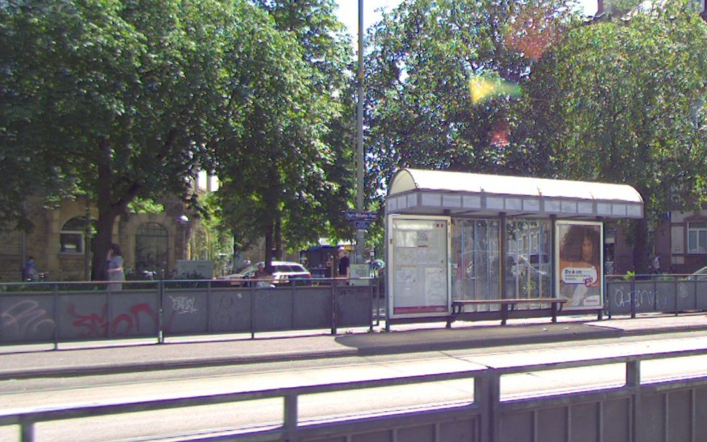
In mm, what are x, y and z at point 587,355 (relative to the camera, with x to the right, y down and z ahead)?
(3653, 2017, 10244)

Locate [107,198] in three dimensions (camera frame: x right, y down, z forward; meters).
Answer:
(-8.07, -0.68, 24.63)

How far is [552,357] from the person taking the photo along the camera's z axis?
10155 millimetres

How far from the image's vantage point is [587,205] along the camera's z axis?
13073 millimetres

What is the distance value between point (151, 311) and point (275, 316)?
1.95m

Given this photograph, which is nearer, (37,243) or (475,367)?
(475,367)

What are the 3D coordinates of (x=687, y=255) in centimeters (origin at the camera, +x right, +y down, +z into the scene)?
(2064, 200, 3970)

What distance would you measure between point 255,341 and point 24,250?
28.7 metres

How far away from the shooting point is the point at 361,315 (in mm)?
12680

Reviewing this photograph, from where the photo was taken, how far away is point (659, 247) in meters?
40.3

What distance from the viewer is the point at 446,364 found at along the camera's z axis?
9.73 m

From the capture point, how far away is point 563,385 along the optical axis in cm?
797

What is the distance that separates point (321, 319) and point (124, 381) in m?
3.94

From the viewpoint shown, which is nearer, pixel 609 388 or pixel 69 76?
pixel 609 388

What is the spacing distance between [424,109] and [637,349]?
59.5 ft

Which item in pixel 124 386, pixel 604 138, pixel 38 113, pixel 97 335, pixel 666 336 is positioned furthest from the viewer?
pixel 604 138

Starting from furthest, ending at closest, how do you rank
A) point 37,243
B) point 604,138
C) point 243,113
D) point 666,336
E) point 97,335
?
1. point 37,243
2. point 604,138
3. point 243,113
4. point 666,336
5. point 97,335

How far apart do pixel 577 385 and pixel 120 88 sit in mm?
17652

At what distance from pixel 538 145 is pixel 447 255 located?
14.4 m

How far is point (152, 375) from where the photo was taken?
9.41m

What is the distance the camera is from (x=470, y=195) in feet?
39.7

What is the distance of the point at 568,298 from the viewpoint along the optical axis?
14.3 metres
